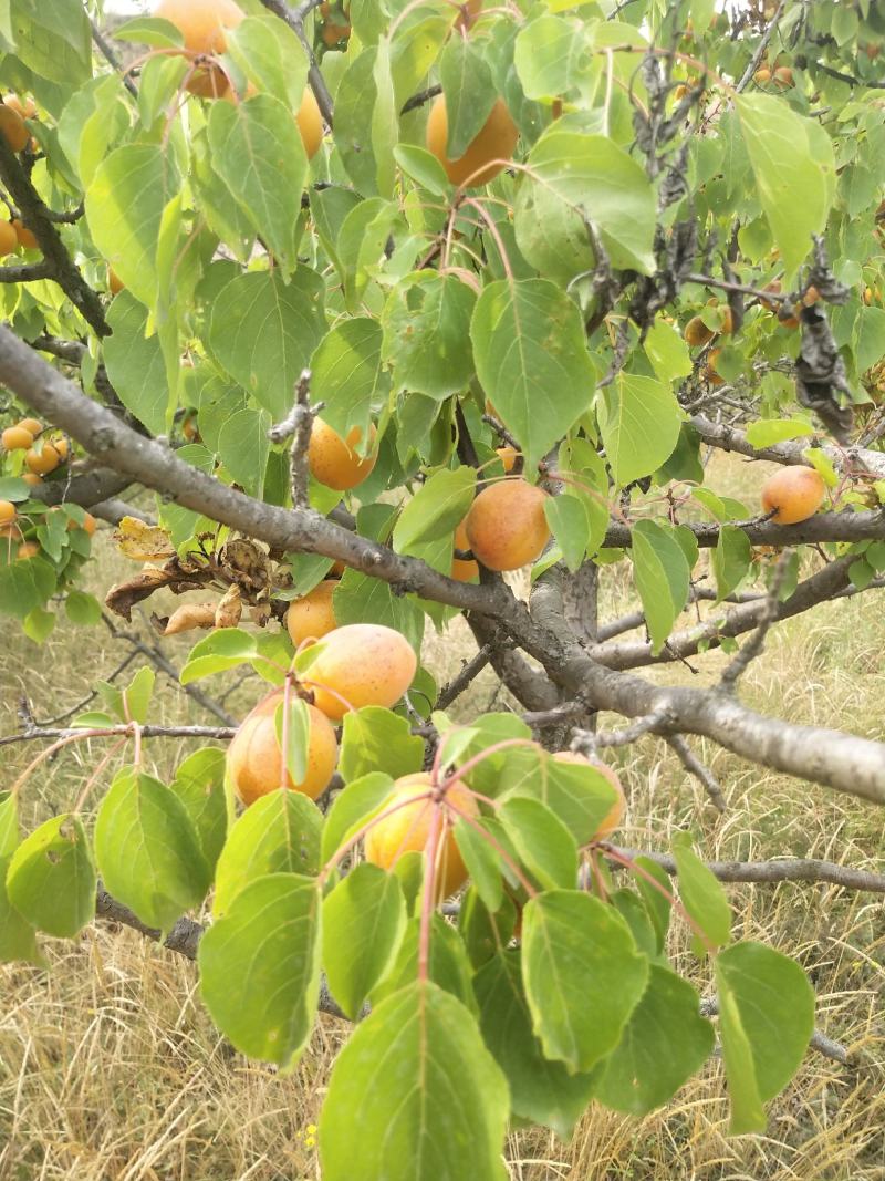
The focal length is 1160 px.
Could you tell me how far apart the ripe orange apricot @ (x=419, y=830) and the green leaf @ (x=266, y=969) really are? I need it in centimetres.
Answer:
6.7 cm
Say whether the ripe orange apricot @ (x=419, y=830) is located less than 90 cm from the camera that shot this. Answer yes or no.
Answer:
yes
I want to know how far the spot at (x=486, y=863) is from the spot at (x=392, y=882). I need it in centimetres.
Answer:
3.0 cm
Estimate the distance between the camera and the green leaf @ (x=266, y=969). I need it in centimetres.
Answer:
36.5 cm
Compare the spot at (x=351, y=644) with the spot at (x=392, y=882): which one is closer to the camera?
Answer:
the spot at (x=392, y=882)
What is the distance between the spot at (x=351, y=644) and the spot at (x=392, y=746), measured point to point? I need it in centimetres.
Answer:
6.2 cm
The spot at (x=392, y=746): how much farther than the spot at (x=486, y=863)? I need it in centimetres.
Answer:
8.6 cm
